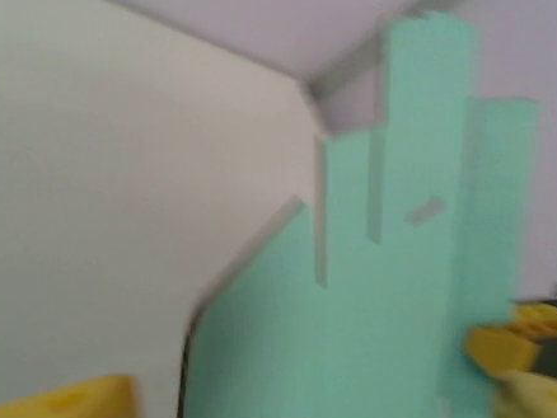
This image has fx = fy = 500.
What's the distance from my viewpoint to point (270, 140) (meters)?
approx. 0.680 m

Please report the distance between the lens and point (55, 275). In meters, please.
approx. 0.350 m

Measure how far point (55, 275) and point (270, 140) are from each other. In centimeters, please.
approx. 38.5 cm

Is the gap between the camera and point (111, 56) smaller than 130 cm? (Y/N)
Y

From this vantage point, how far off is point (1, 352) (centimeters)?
approx. 30.0 cm

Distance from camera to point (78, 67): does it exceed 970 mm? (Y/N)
N

